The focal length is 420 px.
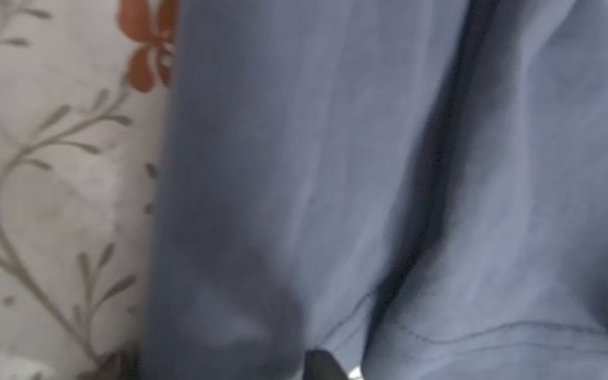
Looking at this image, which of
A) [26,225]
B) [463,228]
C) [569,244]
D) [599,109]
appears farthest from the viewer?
[569,244]

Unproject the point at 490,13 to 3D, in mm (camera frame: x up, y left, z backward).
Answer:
(41, -44, -107)

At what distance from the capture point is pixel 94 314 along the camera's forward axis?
0.267ft

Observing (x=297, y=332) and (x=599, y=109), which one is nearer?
(x=297, y=332)

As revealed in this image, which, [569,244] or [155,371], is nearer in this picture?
[155,371]

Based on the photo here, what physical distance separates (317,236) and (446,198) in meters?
0.039

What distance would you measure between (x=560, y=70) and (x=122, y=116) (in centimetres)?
12.2

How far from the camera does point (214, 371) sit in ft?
0.319

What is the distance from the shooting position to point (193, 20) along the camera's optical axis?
0.071 metres

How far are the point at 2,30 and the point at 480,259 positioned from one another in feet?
0.427

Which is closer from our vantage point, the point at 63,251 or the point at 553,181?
the point at 63,251

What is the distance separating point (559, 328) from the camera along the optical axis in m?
0.179

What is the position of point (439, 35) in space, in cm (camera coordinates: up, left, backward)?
(3.4, -3.1, -10.1)

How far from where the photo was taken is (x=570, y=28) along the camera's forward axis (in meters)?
0.125

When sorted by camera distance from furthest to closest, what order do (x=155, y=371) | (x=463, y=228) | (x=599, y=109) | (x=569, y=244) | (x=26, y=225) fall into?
1. (x=569, y=244)
2. (x=599, y=109)
3. (x=463, y=228)
4. (x=155, y=371)
5. (x=26, y=225)

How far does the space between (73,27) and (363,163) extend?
68 millimetres

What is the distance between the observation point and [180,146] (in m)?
0.078

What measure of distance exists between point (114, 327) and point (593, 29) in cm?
14.4

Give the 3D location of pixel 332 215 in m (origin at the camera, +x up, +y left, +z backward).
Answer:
(-0.005, -0.006, -0.104)

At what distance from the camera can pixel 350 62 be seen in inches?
3.48

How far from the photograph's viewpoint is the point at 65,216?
71 mm

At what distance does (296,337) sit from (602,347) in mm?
134

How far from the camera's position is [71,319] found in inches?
3.11
